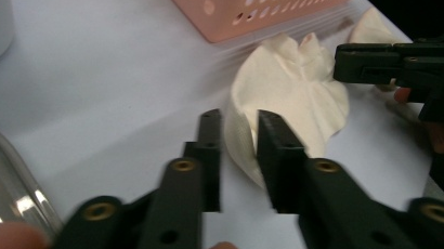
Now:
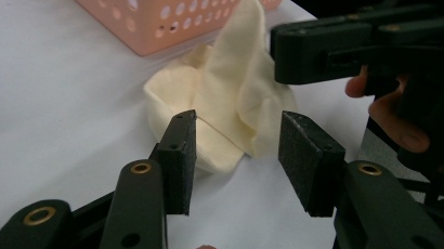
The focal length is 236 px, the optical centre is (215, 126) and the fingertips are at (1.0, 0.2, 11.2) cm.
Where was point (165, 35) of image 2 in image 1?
[240, 23]
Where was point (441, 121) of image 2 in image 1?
out of view
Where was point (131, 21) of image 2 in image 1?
[211, 3]
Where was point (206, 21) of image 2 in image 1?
[282, 11]
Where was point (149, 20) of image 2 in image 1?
[233, 5]
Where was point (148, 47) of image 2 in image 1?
[221, 34]
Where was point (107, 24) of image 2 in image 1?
[180, 2]
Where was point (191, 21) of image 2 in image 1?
[269, 10]
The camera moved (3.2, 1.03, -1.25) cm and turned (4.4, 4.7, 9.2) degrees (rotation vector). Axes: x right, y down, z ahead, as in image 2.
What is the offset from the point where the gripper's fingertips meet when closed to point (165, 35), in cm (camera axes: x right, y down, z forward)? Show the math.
Match in image 1: (240, 23)
Lens distortion: small
With the camera's turn undone = (240, 23) rotated by (-4.4, -4.7, -9.2) degrees = (205, 43)
Shift in x = 205 - 165 = 40 px
Pixels from centre = 205 - 215 = -10 px
Depth = (focal length * move right - pixels from centre * move ahead) / shift = (236 * 3.2 - (-10) * (-1.25)) / 40 = (755.2 - 12.5) / 40 = 742.7 / 40 = 18.6 cm
Right of the camera = (x - centre x) * depth / focal length = (165 - 215) * 18.6 / 236 = -3.9 cm
Down from the camera = (y - centre y) * depth / focal length = (35 - 126) * 18.6 / 236 = -7.2 cm
Offset = (right, down, depth) - fingertips = (-3.9, -7.2, 18.6) - (1.0, 0.2, 11.2) = (-4.9, -7.4, 7.4) cm
If I closed now, would that point be between the fingertips? no
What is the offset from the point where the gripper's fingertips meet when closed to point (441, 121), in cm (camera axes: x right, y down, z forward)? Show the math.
Match in image 1: out of view, so can't triangulate
Depth by eye: about 12.9 cm
Right of the camera = (x - centre x) * depth / focal length = (441 - 215) * 12.9 / 236 = 12.4 cm
Down from the camera = (y - centre y) * depth / focal length = (121 - 126) * 12.9 / 236 = -0.3 cm
Offset = (right, down, depth) - fingertips = (12.4, -0.3, 12.9) - (1.0, 0.2, 11.2) = (11.4, -0.5, 1.7) cm
If I closed now, would that point be between the fingertips? no
